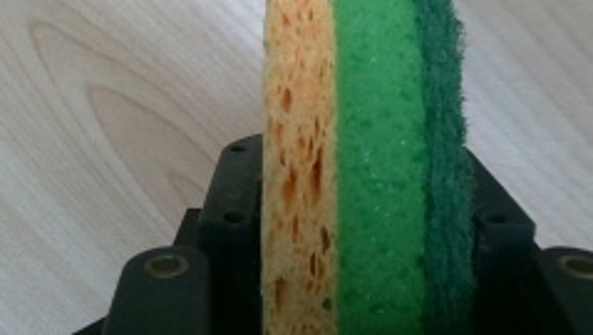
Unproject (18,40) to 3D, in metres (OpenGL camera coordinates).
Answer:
(-0.092, 0.042, -0.176)

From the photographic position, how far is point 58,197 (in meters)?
0.180

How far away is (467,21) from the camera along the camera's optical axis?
0.175 m

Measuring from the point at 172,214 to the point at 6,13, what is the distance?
86 mm

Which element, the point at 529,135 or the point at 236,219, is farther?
the point at 529,135

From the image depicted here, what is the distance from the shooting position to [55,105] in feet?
0.583

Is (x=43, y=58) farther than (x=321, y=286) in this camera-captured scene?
Yes

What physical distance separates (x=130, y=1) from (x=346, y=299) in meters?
0.143

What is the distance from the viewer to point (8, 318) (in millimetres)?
183

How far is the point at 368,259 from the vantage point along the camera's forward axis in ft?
0.218

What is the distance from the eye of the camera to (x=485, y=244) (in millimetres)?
76

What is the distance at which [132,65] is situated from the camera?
177 mm

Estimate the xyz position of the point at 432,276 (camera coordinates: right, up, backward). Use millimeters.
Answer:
(17, -13, -66)

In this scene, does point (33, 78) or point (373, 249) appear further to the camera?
point (33, 78)

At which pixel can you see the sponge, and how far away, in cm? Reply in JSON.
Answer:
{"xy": [365, 155], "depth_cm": 6.7}

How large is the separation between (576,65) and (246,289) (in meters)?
0.150

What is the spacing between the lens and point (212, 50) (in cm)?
17.6

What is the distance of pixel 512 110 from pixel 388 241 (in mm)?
130
